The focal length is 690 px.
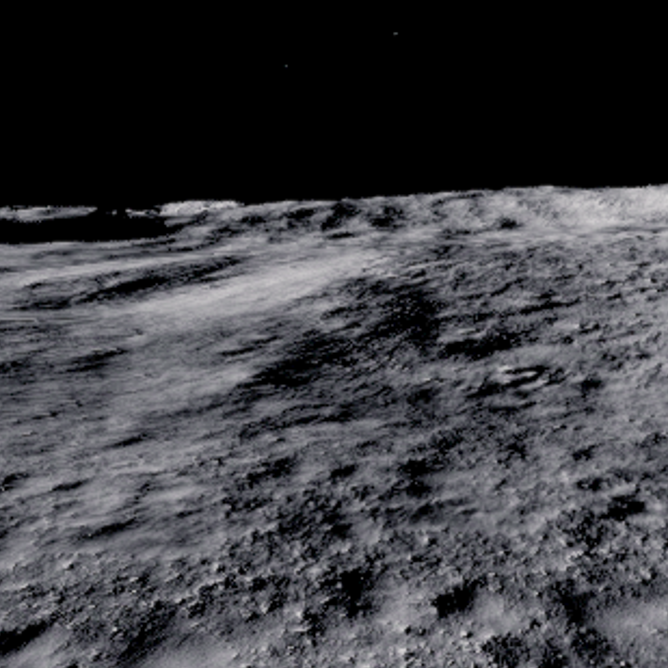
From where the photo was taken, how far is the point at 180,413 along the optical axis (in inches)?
568

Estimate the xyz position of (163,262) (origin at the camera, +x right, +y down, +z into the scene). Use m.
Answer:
(-12.99, -5.42, 50.97)

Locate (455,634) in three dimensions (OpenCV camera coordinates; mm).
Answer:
(1051, 2667, 6561)

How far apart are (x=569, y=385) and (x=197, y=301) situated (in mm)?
19609

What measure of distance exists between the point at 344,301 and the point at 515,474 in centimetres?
1762

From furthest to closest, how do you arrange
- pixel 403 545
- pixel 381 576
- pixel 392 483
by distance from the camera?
1. pixel 392 483
2. pixel 403 545
3. pixel 381 576

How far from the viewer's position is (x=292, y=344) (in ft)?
70.7

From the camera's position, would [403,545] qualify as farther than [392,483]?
No

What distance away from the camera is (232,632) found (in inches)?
253

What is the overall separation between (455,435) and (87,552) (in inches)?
293

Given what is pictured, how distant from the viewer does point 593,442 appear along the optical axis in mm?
12888

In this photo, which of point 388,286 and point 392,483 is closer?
point 392,483

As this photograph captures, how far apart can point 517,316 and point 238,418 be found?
533 inches

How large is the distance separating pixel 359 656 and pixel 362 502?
12.0ft

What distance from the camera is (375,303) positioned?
27.6 metres

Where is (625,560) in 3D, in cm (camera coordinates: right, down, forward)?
(321, 250, 824)

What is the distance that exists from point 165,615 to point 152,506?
284 centimetres

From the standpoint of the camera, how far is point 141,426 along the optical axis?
13535mm

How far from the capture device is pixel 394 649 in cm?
627

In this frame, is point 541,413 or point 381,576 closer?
point 381,576

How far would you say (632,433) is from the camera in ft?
44.1

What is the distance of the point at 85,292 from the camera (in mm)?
39586

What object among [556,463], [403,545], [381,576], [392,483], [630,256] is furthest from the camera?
[630,256]
